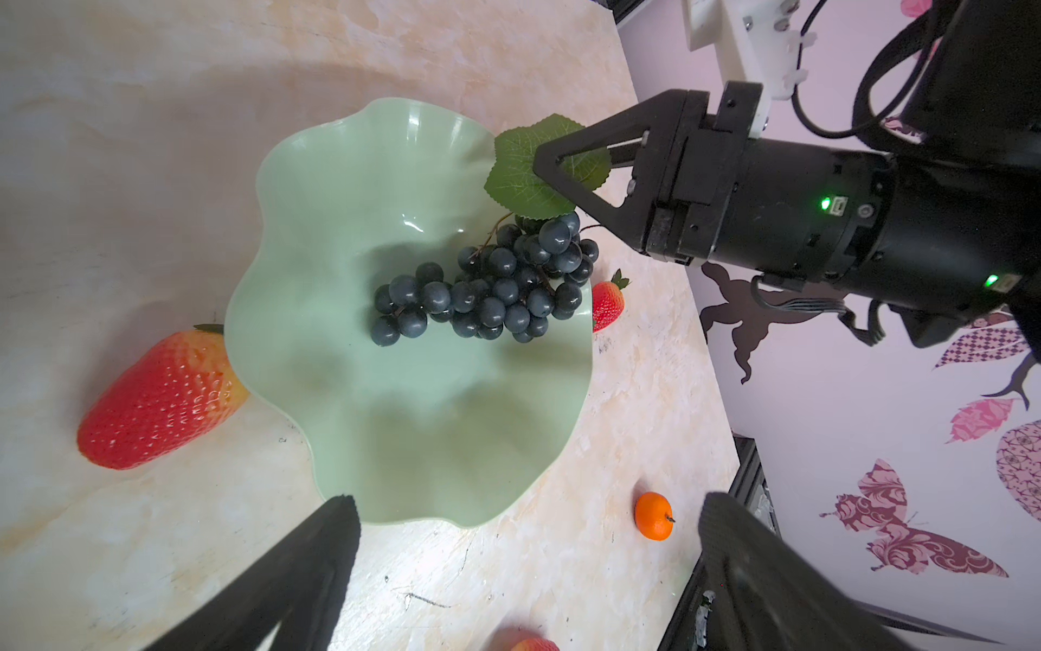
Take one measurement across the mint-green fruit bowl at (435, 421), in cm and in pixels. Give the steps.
Real span: about 21.0 cm
Opposite edges: (290, 137), (517, 497)
Apparent span = sqrt((517 - 290)^2 + (497 - 137)^2) = 426 px
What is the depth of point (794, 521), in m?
0.644
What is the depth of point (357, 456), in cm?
17.9
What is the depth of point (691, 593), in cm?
43.5
